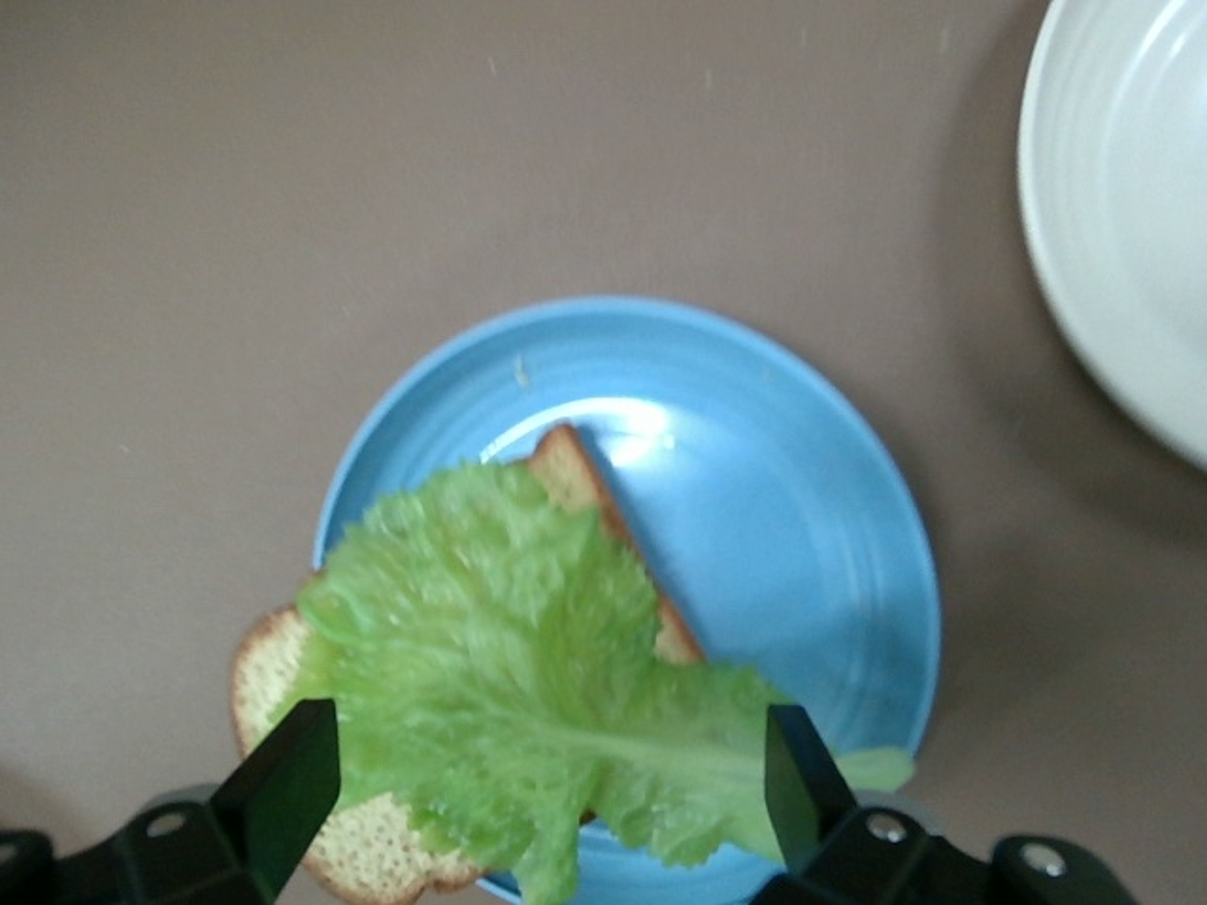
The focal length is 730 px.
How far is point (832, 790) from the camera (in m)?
0.115
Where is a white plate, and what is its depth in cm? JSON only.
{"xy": [1113, 132], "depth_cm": 20.1}
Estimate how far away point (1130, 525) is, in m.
0.215
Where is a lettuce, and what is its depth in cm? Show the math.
Position in the image: (479, 649)
Endpoints: (344, 537), (675, 864)
Size in the image = √((675 - 344)² + (864 - 537)²) = 465 px
Actual size ≈ 13.3 cm
Depth = focal length · actual size / size in the image = 730 · 13.3 / 465 = 20.9 cm
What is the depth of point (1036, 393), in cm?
21.8
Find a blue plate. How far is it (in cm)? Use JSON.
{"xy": [768, 508], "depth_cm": 23.2}
